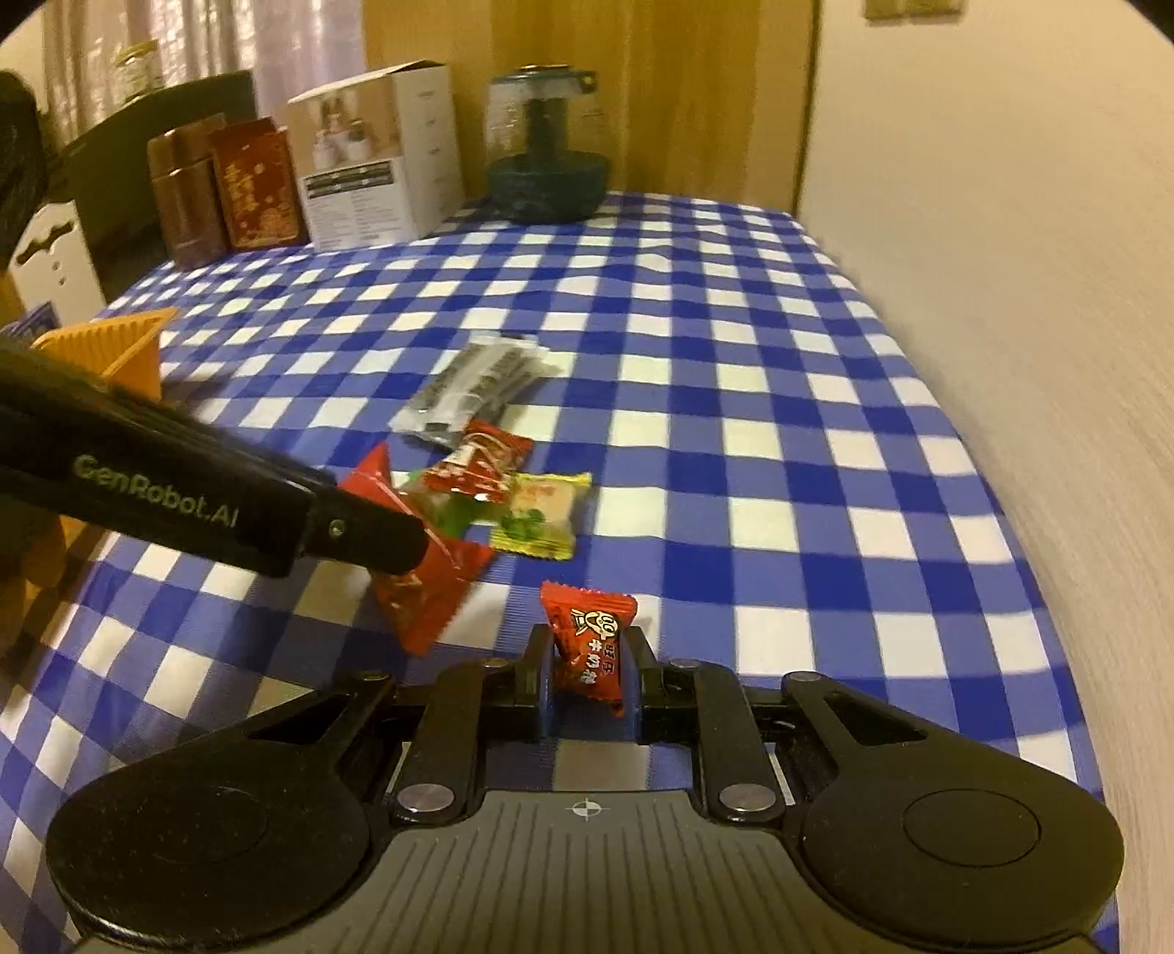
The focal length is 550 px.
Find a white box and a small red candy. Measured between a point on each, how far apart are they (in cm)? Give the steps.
White box: pixel (373, 161), depth ≈ 42.1 cm
Small red candy: pixel (590, 645), depth ≈ 13.9 cm
Difference across the image ≈ 42.1 cm
Depth difference = 42.1 - 13.9 = 28.2 cm
Distance = √(difference across the image² + depth difference²) = √(42.1² + 28.2²) = 50.7 cm
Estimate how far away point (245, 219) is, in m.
0.49
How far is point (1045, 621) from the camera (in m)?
0.17
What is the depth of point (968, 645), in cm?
17.0
